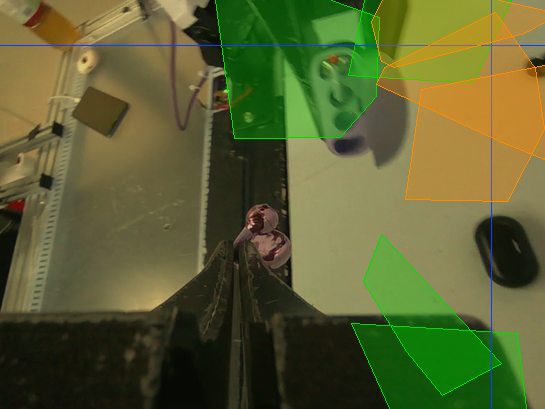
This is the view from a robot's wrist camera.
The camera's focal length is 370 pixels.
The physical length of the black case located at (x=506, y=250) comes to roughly 6.5 cm.
